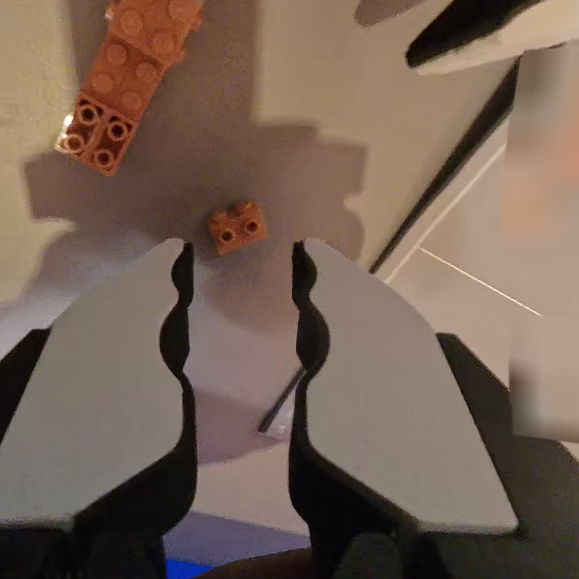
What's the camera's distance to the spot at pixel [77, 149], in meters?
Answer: 0.123 meters
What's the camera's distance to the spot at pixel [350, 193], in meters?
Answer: 0.163 meters
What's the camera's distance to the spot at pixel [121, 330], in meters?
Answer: 0.091 meters
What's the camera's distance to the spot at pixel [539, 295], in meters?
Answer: 0.198 meters
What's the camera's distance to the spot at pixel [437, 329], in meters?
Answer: 0.197 meters
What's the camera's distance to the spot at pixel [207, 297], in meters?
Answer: 0.167 meters
